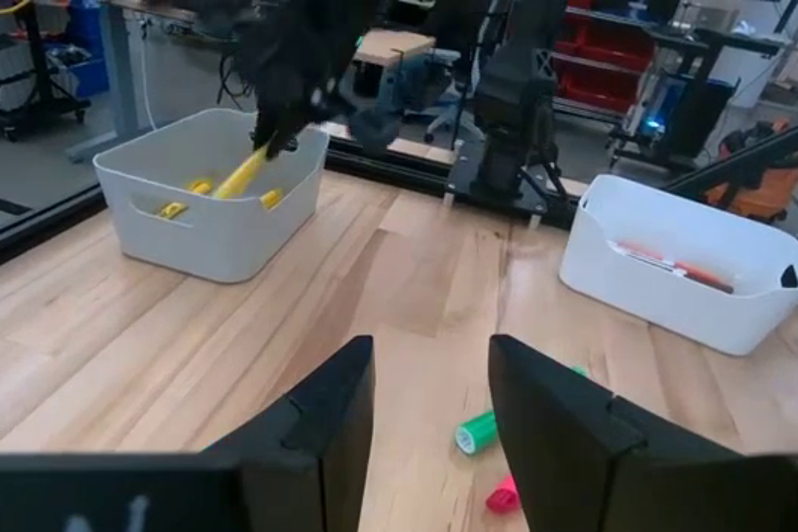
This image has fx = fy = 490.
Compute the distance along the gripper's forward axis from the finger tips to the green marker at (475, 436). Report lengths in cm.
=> 15.1 cm
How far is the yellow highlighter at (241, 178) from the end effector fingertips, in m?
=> 0.371 m
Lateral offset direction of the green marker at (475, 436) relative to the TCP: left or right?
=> right
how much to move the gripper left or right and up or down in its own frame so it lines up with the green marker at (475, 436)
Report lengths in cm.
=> right 4.1 cm; down 13.9 cm
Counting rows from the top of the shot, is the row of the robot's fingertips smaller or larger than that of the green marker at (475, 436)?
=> smaller
